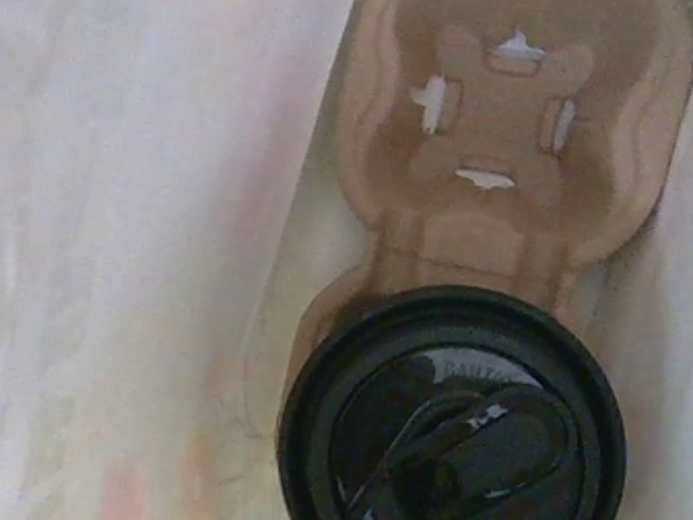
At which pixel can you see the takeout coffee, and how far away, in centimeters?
[454,457], 19.4 centimeters

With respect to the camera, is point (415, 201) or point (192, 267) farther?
point (415, 201)

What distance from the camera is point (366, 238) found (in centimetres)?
32.4

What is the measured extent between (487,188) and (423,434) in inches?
5.47

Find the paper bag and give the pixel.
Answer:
[29, 159]

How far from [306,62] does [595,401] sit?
0.12 m

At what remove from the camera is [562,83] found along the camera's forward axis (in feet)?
0.99

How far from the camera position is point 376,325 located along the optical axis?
211mm

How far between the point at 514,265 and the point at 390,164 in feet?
0.18

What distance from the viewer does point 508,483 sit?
192mm

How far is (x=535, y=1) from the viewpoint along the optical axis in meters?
0.27

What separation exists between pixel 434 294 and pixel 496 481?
5.0 cm

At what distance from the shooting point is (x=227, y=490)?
0.27m

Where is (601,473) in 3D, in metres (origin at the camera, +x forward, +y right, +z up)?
(0.199, 0.062, -0.052)

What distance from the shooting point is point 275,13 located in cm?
20.0

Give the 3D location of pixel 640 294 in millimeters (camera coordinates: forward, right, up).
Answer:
(258, 90, -11)

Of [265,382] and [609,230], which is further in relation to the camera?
[265,382]

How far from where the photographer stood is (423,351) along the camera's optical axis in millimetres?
207

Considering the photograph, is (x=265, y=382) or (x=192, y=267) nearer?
(x=192, y=267)
